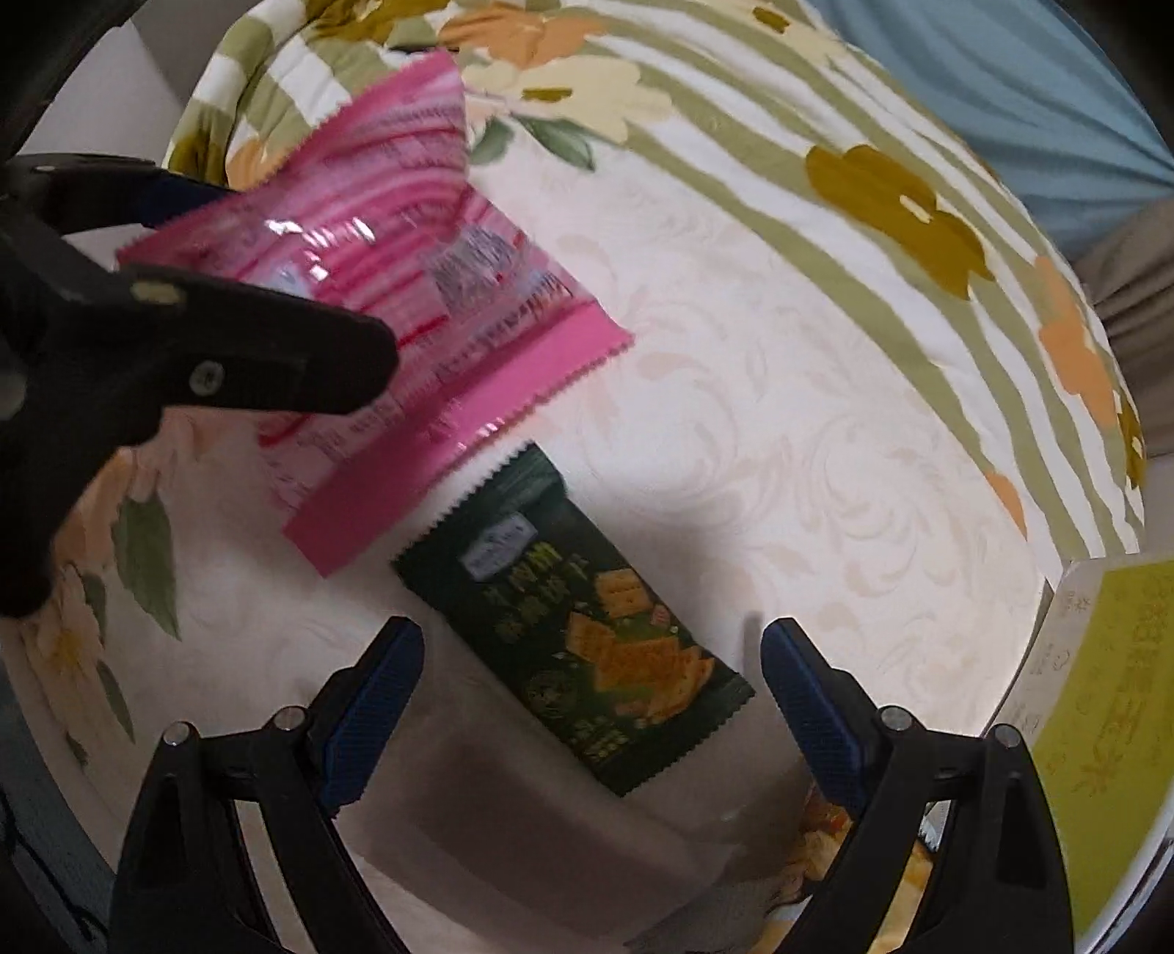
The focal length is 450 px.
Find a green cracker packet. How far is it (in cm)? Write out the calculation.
Pixel: (552, 607)
Endpoints: (507, 687), (636, 573)
Apparent size = sqrt((636 - 507)^2 + (687 - 573)^2) = 172 px
Physical size: about 4.6 cm
Distance = focal length * physical size / apparent size = 450 * 4.6 / 172 = 12.0 cm
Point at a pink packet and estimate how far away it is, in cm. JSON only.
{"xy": [373, 220], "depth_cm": 7.2}
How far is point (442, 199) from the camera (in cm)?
8.1
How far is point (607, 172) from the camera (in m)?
0.148
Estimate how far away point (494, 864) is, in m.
0.101
